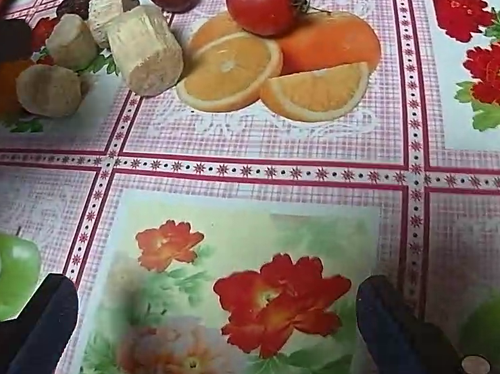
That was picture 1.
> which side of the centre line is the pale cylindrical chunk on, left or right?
Left
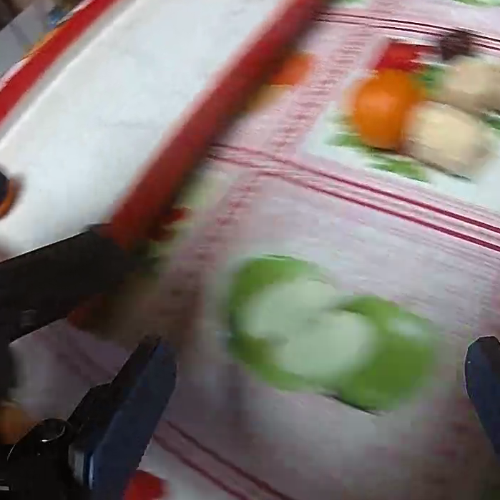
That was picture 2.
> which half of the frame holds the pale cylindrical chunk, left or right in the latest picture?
Right
